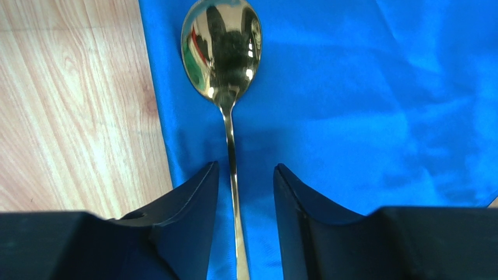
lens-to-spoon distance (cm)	11.6
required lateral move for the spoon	left
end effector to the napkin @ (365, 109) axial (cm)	3.7
